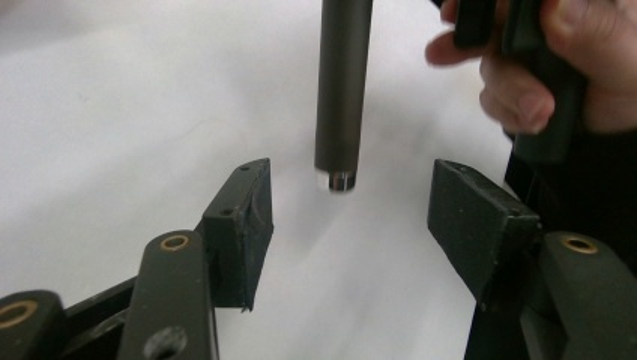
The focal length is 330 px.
Input: Need to know how much deeper pixel (434, 137) is than pixel (570, 257). Answer in a sentence.
Output: Pixel (434, 137) sits deeper in the scene than pixel (570, 257), by 0.217 meters.
Input: Need to know how much deeper pixel (394, 326) is than pixel (274, 288). Answer in a sentence.
Output: Pixel (394, 326) sits deeper in the scene than pixel (274, 288), by 0.026 meters.
Input: Need to know how much deeper pixel (499, 33) is than pixel (543, 282). Answer in a sentence.
Output: Pixel (499, 33) sits deeper in the scene than pixel (543, 282), by 0.103 meters.
